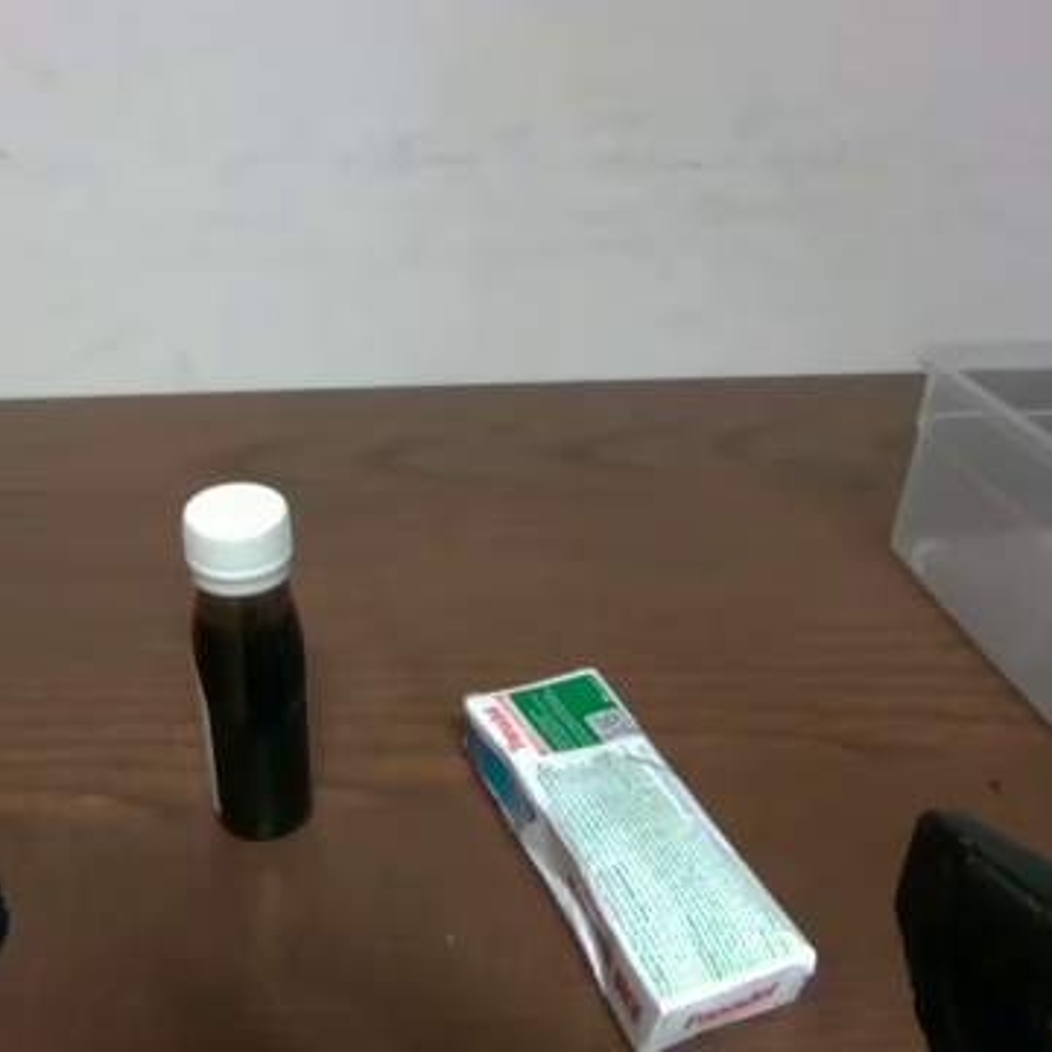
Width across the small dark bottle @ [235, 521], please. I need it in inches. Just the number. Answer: 1.2
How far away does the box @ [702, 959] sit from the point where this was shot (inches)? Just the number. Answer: 9.5
